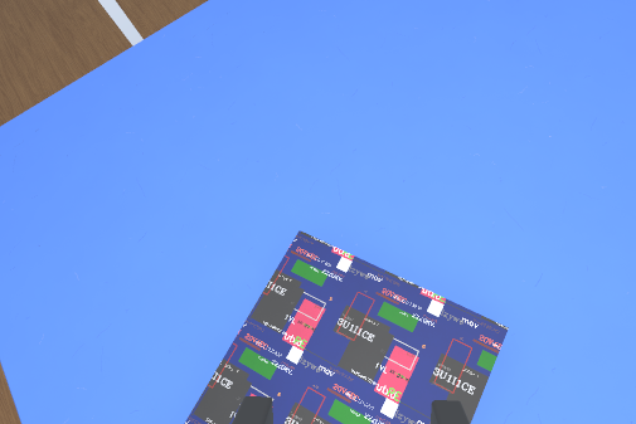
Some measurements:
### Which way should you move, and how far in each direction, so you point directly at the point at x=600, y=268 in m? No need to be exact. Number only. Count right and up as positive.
[0.15, 0.02]

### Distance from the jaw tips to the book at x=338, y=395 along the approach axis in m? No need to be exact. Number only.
0.09

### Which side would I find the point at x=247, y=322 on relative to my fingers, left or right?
left

